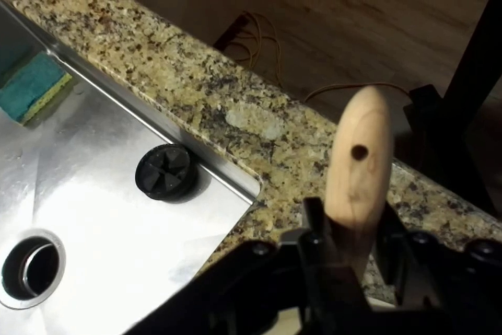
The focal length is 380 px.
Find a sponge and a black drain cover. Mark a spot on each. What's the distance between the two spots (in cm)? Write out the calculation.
Sponge: at (38, 80), depth ≈ 61.6 cm
Black drain cover: at (166, 170), depth ≈ 53.2 cm
Gap in the image plane ≈ 27.3 cm
Depth gap = 61.6 - 53.2 = 8.4 cm
Distance = √(gap in the image plane² + depth gap²) = √(27.3² + 8.4²) = 28.6 cm
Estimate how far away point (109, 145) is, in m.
0.59
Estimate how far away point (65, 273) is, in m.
0.54
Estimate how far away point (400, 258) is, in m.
0.14
